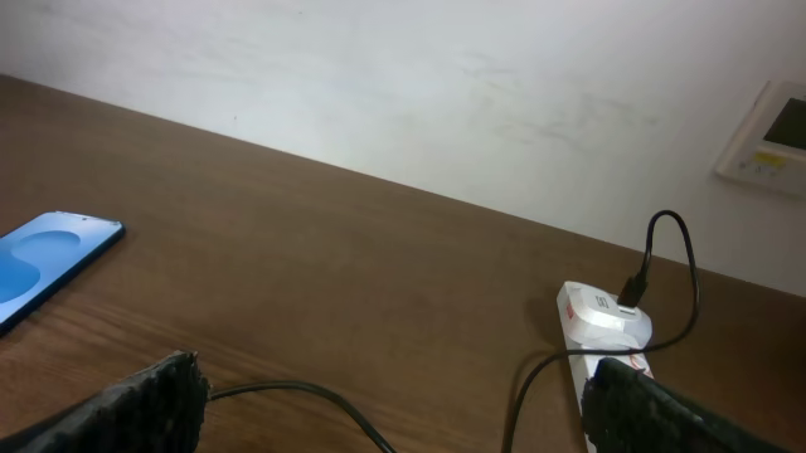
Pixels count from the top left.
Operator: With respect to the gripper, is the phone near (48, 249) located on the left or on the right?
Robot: The answer is left.
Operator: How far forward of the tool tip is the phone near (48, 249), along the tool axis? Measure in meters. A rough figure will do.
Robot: 0.22 m along the approach axis.
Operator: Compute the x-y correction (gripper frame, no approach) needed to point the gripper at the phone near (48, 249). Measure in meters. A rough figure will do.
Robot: It's 0.29 m left and 0.09 m down.
